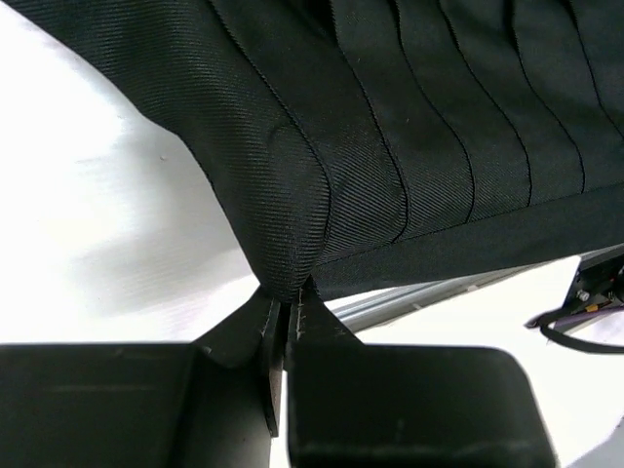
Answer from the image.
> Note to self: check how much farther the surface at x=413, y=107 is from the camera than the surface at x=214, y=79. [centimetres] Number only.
5.2
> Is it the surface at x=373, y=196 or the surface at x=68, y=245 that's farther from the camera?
surface at x=68, y=245
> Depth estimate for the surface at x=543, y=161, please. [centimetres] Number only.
20.6
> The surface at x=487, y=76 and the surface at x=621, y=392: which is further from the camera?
surface at x=621, y=392
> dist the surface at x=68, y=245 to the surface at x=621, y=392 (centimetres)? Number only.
88.6
